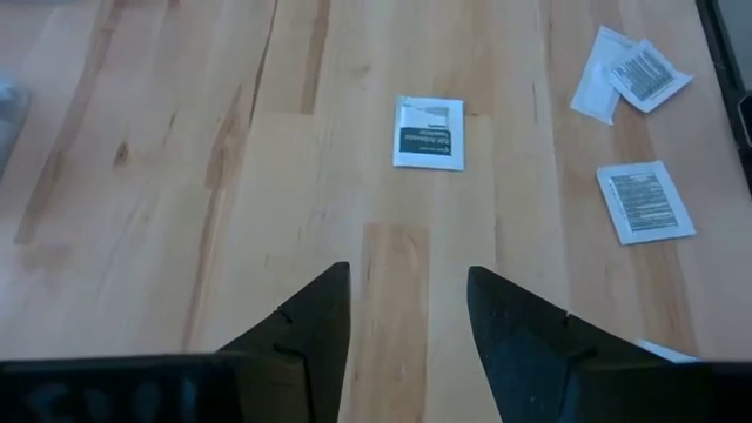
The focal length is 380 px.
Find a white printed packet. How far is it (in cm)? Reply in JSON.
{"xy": [429, 119], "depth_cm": 27.7}
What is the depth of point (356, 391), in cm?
21.6
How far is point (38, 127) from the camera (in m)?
0.263
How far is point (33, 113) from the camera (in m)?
0.267
